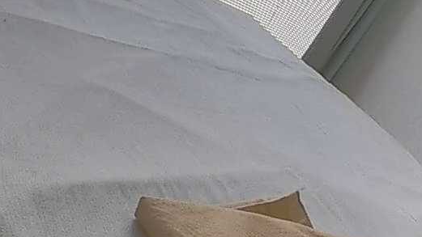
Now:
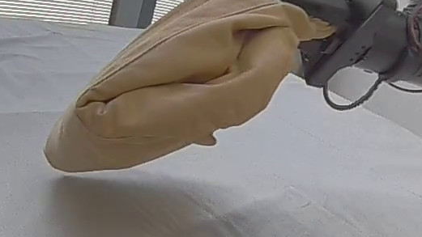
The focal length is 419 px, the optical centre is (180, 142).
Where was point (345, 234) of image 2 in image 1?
[332, 228]
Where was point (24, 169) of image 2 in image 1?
[28, 72]
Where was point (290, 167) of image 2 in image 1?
[293, 149]
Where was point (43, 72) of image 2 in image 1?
out of view
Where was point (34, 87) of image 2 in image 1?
[59, 3]
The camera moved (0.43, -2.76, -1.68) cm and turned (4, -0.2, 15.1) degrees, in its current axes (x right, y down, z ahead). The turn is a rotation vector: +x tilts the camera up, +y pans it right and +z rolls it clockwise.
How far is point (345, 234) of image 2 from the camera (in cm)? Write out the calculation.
Same point in image 1: (332, 228)
Lens distortion: too large to triangulate
Estimated depth: about 46.6 cm
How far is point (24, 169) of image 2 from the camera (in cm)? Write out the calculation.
Same point in image 1: (28, 72)
Lens distortion: too large to triangulate
Estimated depth: about 41.6 cm
